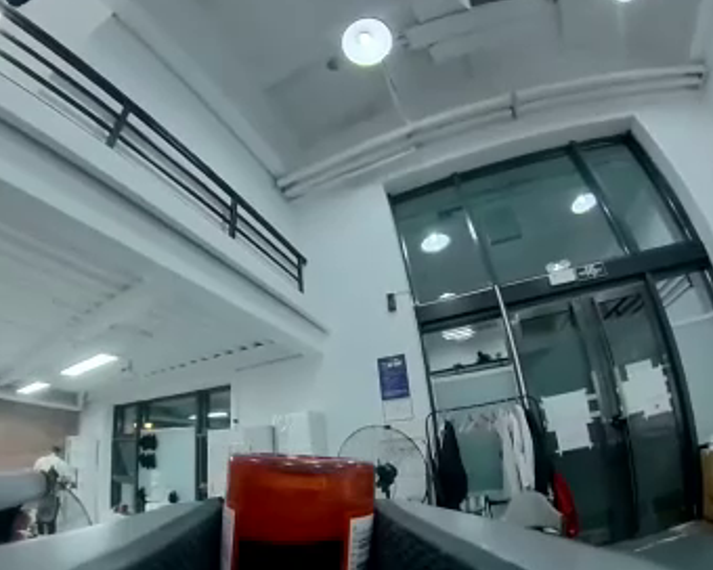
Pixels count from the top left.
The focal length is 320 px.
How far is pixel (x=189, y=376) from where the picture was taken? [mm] 4372 millimetres
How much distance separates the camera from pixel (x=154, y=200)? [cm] 172.0 centimetres
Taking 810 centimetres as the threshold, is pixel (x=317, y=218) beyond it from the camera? no
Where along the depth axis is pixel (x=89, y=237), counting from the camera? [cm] 140.5 centimetres
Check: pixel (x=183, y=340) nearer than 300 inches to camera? yes
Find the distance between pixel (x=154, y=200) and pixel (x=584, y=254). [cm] 447.7 centimetres
